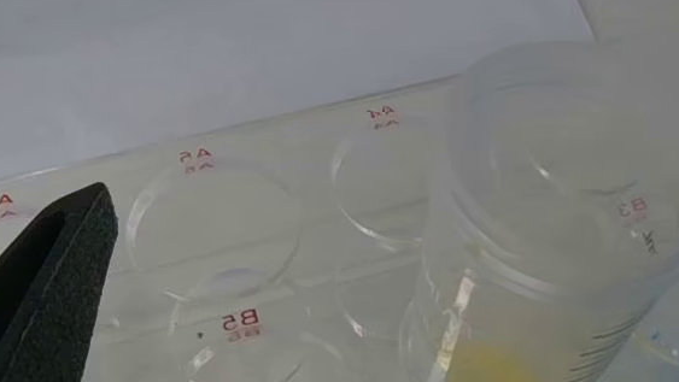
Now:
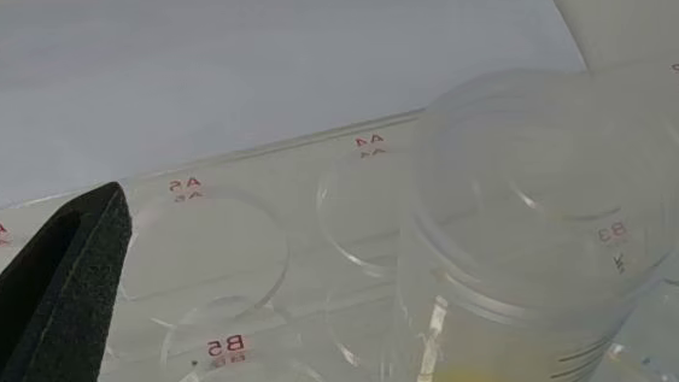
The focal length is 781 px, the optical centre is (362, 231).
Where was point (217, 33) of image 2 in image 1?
[222, 0]
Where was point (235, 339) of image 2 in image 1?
[250, 313]
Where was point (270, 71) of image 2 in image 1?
[276, 40]
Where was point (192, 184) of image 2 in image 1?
[198, 156]
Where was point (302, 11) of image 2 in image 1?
out of view
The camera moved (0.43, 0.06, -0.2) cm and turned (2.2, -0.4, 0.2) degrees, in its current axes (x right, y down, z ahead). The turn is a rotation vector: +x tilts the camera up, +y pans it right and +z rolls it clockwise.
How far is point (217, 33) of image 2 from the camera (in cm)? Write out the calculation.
Same point in image 1: (222, 0)
Lens distortion: small
With the camera's turn undone = (222, 0) rotated by (-2.2, 0.4, -0.2) degrees = (228, 33)
Disparity in x = 228 − 217 = 11 px
Pixels from centre = 228 − 362 = -134 px
Depth = (focal length × move right − pixels from centre × move ahead) ÷ disparity = (781 × 0.43 − (-134) × (-0.2)) ÷ 11 = (335.83 − 26.8) ÷ 11 = 309.03 ÷ 11 = 28.1 cm
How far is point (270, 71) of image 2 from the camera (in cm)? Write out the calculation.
Same point in image 1: (276, 40)
Lens distortion: small
With the camera's turn undone = (276, 40) rotated by (-2.2, 0.4, -0.2) degrees = (282, 72)
Disparity in x = 282 − 270 = 12 px
Pixels from centre = 282 − 362 = -80 px
Depth = (focal length × move right − pixels from centre × move ahead) ÷ disparity = (781 × 0.43 − (-80) × (-0.2)) ÷ 12 = (335.83 − 16) ÷ 12 = 319.83 ÷ 12 = 26.7 cm
